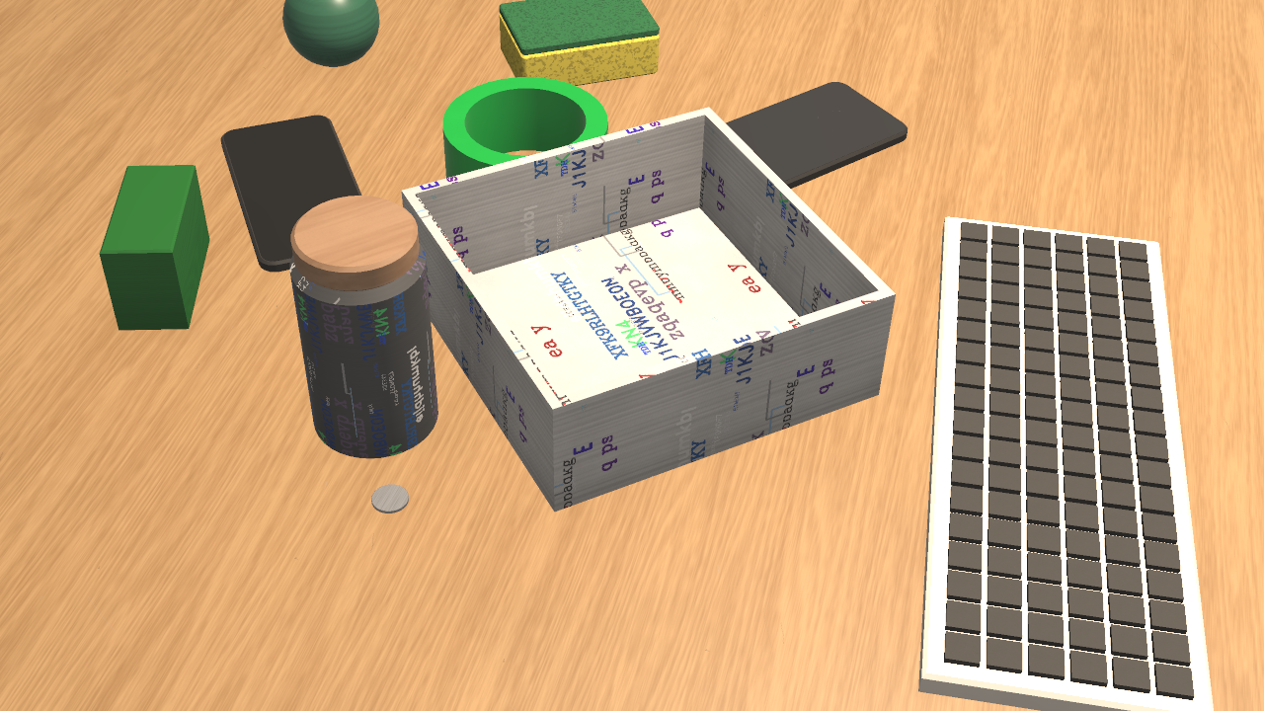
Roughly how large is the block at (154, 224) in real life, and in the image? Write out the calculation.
Actual span ≈ 9.8 cm
Edges: (153, 166), (156, 329)
Span in pixels = sqrt((156 - 153)^2 + (329 - 166)^2) = 163 px
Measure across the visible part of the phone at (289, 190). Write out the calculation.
Actual span ≈ 7.4 cm
Edges: (240, 206), (351, 171)
Span in pixels = sqrt((351 - 240)^2 + (206 - 171)^2) = 116 px
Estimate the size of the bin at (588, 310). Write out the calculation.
Actual span ≈ 21.8 cm
Edges: (456, 359), (826, 225)
Span in pixels = sqrt((826 - 456)^2 + (359 - 225)^2) = 394 px
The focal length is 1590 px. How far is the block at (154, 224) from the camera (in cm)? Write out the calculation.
Distance from the camera = focal length * actual span / span in pixels = 1590 * 9.8 / 163 = 95.6 cm
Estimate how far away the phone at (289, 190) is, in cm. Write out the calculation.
Distance from the camera = focal length * actual span / span in pixels = 1590 * 7.4 / 116 = 101.4 cm
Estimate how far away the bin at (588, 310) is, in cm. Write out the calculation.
Distance from the camera = focal length * actual span / span in pixels = 1590 * 21.8 / 394 = 88.0 cm
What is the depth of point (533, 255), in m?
0.961
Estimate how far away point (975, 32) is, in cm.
118.0
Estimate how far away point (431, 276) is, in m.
0.890
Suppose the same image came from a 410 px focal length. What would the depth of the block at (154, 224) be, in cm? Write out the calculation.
Distance from the camera = focal length * actual span / span in pixels = 410 * 9.8 / 163 = 24.7 cm
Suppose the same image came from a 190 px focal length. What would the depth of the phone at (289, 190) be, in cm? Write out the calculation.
Distance from the camera = focal length * actual span / span in pixels = 190 * 7.4 / 116 = 12.1 cm
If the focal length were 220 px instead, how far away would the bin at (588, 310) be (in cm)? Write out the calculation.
Distance from the camera = focal length * actual span / span in pixels = 220 * 21.8 / 394 = 12.2 cm
